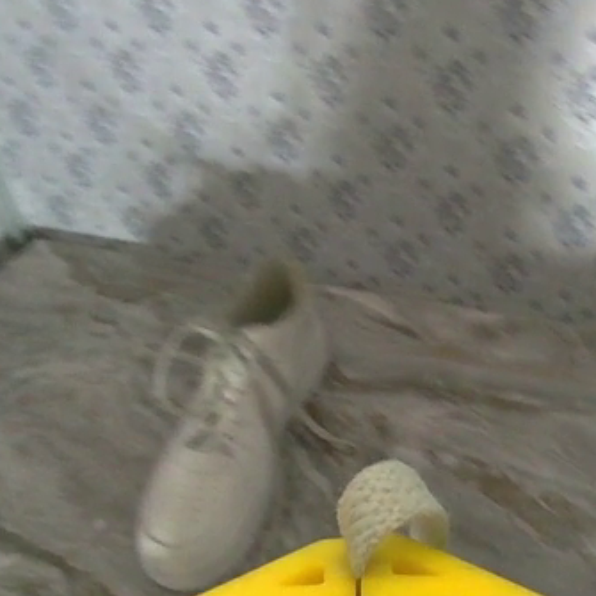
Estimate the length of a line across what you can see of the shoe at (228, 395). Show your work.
Real size ~ 27.8 cm
Edges: (155, 579), (282, 264)
Size in pixels = sqrt((282 - 155)**2 + (579 - 264)**2) = 340 px
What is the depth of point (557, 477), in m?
0.556
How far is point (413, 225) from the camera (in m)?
0.715
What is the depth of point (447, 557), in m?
0.084
